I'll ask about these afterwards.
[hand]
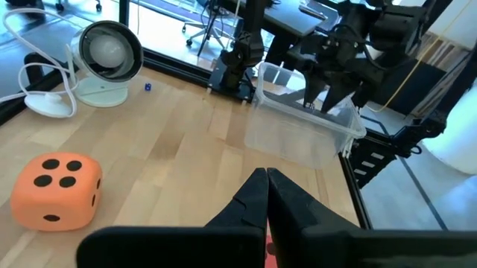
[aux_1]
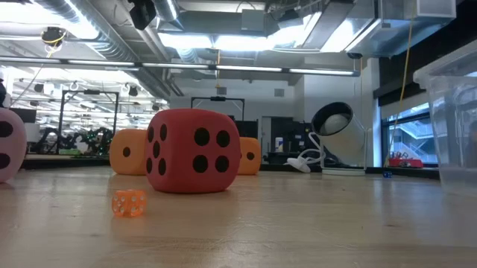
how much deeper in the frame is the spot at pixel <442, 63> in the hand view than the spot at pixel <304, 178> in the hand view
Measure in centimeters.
roughly 259.7 centimeters

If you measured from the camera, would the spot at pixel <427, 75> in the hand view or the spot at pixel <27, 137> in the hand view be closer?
the spot at pixel <27, 137> in the hand view

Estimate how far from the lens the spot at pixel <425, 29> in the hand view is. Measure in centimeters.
roughly 55.6 centimeters

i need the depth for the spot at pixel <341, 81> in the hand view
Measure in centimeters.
roughly 48.7 centimeters

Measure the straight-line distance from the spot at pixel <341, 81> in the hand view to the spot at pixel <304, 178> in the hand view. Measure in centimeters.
roughly 23.6 centimeters

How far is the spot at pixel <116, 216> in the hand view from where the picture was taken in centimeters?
roughly 36.3 centimeters

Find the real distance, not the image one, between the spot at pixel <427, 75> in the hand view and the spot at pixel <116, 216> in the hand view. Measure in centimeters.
roughly 413.0 centimeters

